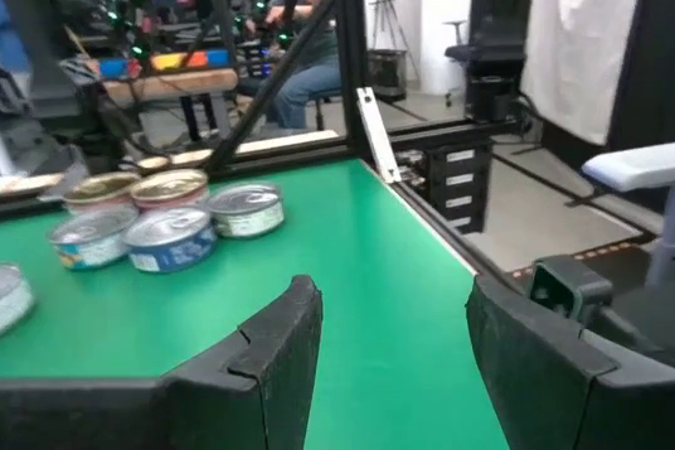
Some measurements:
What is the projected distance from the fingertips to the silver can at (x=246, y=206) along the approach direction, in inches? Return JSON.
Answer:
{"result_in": 12.5}
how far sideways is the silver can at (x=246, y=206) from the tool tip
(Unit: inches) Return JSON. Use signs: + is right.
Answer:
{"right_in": -5.0}
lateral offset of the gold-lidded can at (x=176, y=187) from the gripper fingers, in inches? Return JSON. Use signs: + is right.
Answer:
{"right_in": -8.6}
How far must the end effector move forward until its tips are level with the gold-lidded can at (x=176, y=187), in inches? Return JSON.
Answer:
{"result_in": 14.2}
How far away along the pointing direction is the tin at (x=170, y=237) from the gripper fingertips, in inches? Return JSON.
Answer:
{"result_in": 10.3}
